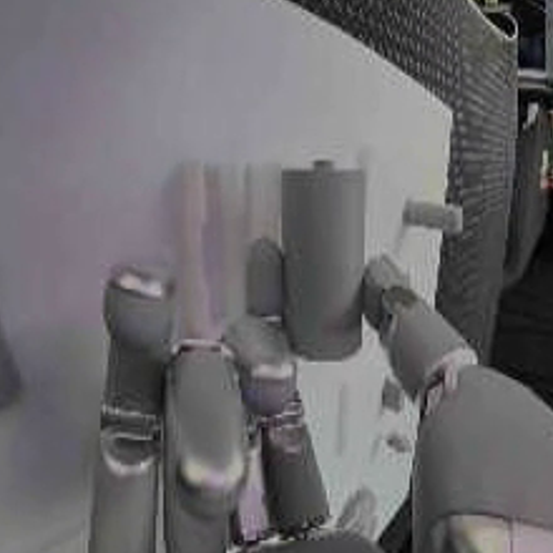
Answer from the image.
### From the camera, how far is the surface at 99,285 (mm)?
approx. 110 millimeters

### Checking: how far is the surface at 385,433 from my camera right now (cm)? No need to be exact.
approx. 29 centimeters

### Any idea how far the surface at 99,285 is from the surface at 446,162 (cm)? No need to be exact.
approx. 30 centimeters

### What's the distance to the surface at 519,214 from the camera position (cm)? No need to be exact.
approx. 114 centimeters

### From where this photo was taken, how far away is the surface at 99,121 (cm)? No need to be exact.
approx. 10 centimeters

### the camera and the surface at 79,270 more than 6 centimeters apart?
yes

